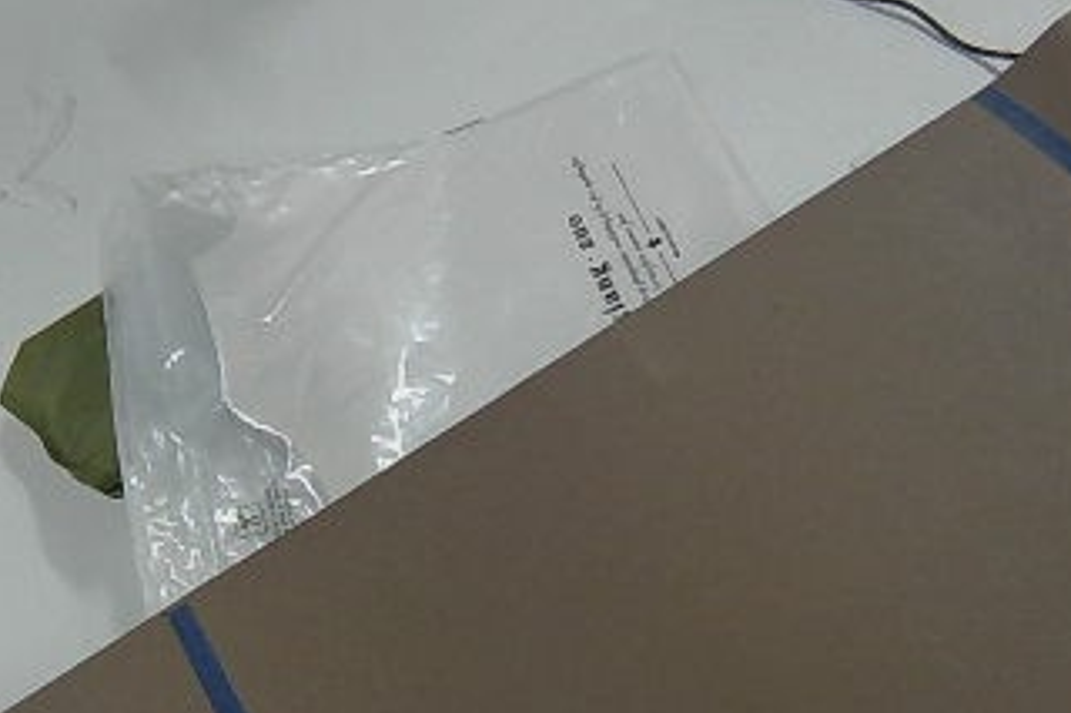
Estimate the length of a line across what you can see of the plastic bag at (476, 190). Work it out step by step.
Physical span ≈ 36.0 cm
Endpoints: (117, 414), (675, 68)
Apparent span = √((675 − 117)² + (414 − 68)²) = 657 px
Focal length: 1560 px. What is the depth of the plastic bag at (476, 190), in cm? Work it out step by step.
Distance from the camera = focal length × physical span ÷ apparent span = 1560 × 36.0 ÷ 657 = 85.5 cm
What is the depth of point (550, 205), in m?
0.83
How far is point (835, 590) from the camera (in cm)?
55.0
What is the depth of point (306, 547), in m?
0.61
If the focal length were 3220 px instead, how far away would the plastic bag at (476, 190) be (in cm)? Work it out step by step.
Distance from the camera = focal length × physical span ÷ apparent span = 3220 × 36.0 ÷ 657 = 176.4 cm
